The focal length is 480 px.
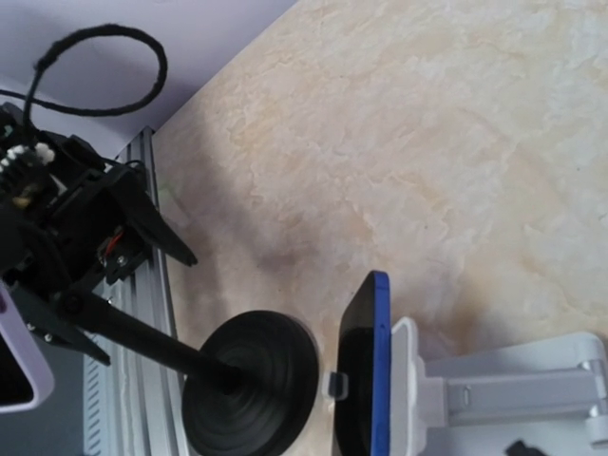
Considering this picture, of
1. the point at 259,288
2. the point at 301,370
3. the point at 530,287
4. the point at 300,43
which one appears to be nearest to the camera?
the point at 530,287

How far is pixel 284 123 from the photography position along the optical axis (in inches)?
19.31

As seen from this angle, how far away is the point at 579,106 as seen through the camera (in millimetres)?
281

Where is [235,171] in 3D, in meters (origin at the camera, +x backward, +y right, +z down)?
(-0.497, -0.066, -0.059)

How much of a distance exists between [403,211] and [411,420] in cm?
17.8

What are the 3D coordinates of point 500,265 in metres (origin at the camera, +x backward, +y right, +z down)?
(-0.262, 0.113, 0.021)

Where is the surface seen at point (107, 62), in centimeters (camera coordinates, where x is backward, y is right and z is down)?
(-67.5, -28.6, -24.8)

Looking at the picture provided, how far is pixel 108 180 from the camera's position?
0.313 m

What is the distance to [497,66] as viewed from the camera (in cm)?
34.5

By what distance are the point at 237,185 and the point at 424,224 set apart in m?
0.224

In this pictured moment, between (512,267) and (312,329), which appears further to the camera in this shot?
(312,329)

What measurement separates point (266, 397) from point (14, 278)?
0.610ft

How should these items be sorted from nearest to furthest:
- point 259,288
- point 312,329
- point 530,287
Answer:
1. point 530,287
2. point 312,329
3. point 259,288

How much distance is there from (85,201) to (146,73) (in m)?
0.463

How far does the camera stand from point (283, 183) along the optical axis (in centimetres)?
43.2

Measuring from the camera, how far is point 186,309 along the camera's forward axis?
0.421 m

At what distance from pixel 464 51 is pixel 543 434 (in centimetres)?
30.3

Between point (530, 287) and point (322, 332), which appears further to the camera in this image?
point (322, 332)

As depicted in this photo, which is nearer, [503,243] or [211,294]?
[503,243]

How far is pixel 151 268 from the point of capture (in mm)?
494

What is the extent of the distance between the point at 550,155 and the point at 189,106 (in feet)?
1.744

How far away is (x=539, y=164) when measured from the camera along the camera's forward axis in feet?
0.915

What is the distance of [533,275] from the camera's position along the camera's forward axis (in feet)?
0.806
